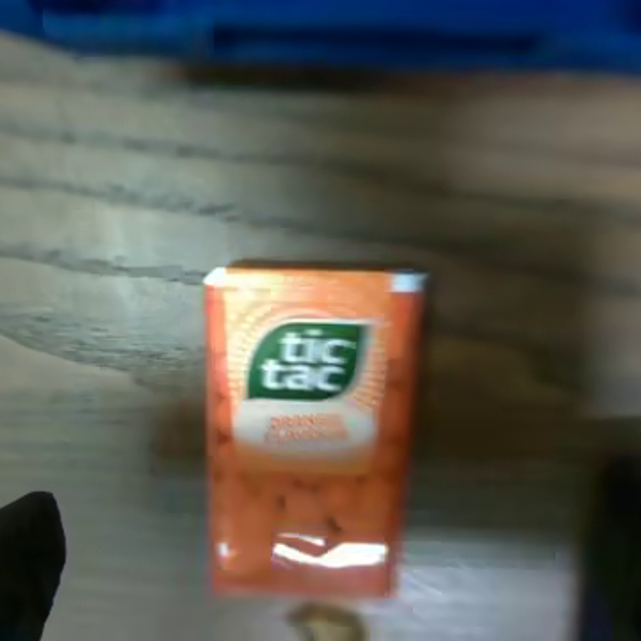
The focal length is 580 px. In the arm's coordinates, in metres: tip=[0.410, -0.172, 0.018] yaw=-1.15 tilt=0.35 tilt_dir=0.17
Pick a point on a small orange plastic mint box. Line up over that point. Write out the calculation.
Small orange plastic mint box: pixel (314, 328)
Spot straight below the gripper: (315, 500)
Gap right in the picture ~ 0.000 m
Gap up in the picture ~ 0.033 m
Picture right, in the arm's axes = (cos(yaw), sin(yaw)) = (cos(-1.15), sin(-1.15)) = (0.408, -0.913)
Picture up, in the arm's axes = (-sin(yaw), cos(yaw)) = (0.913, 0.408)
Move = gap right * picture right + gap up * picture up = 0.000 * (0.408, -0.913) + 0.033 * (0.913, 0.408) = (0.030, 0.013) m
Target = tip + move = (0.410, -0.172) + (0.030, 0.013) = (0.440, -0.159) m
Distance to move = sqrt(0.030**2 + 0.013**2) = 0.033 m
Lined up before the move (within 0.02 m)? 0.033 >= 0.02, so no
